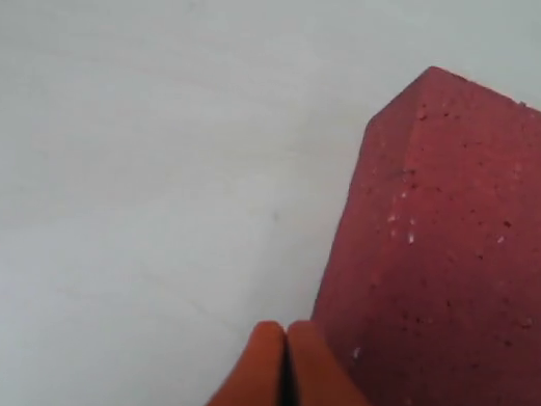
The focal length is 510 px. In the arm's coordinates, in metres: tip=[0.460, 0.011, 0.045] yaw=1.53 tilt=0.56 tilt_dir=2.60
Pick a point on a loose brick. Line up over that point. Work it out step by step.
Loose brick: pixel (479, 300)
Going straight down, the gripper lands at: (236, 339)
Gap right in the image ≈ 0.052 m
Gap up in the image ≈ 0.014 m
Image right, in the arm's axes = (cos(yaw), sin(yaw)) = (cos(1.53), sin(1.53)) = (0.041, 0.999)
Image up, in the arm's axes = (-sin(yaw), cos(yaw)) = (-0.999, 0.041)
Move = gap right × image right + gap up × image up = 0.052 × (0.041, 0.999) + 0.014 × (-0.999, 0.041) = (-0.012, 0.053) m
Goal = tip + move = (0.460, 0.011) + (-0.012, 0.053) = (0.448, 0.064) m
Length of the move = √((-0.012)² + 0.053²) = 0.054 m
Lined up before moving (within 0.02 m)? 0.054 ≥ 0.02, so no
